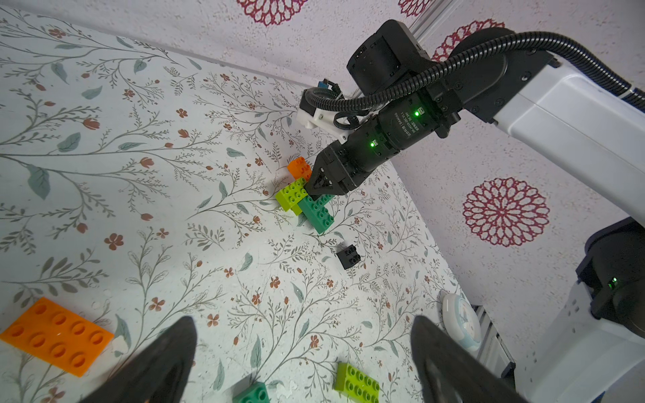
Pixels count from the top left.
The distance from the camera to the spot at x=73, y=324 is 19.4cm.
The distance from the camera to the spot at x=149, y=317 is 23.5cm.
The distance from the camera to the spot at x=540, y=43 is 17.7cm.
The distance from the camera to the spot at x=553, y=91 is 18.1cm.
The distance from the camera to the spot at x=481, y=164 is 63.5cm.
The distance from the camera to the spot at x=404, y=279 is 50.7cm.
